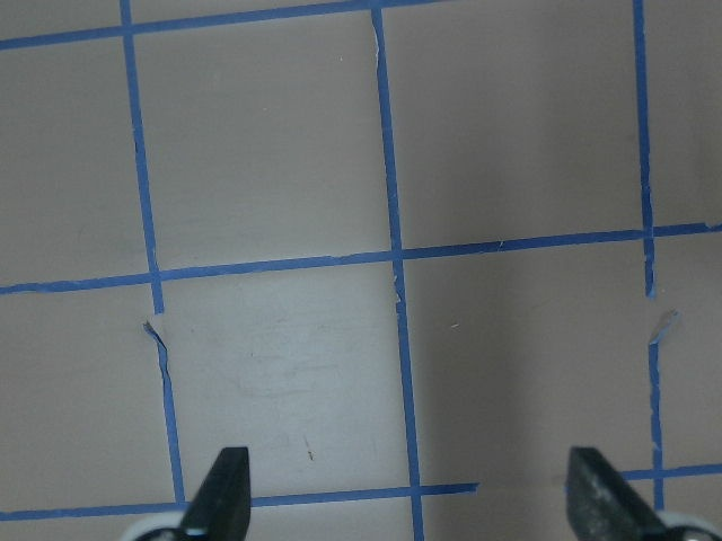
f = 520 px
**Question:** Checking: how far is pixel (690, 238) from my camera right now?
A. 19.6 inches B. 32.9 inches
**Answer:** A

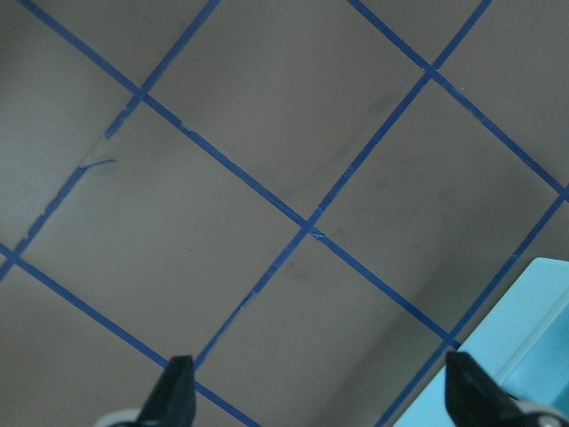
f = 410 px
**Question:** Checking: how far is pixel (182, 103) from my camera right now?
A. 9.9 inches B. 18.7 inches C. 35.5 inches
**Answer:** B

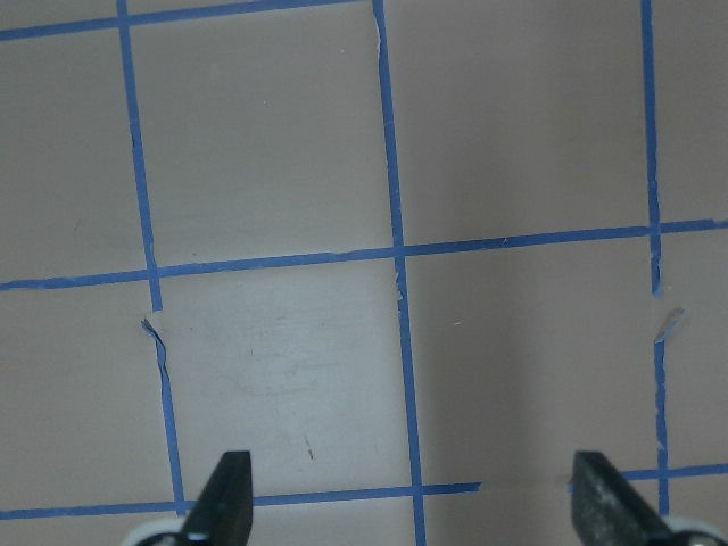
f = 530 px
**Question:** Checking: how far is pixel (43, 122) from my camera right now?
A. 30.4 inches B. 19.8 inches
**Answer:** B

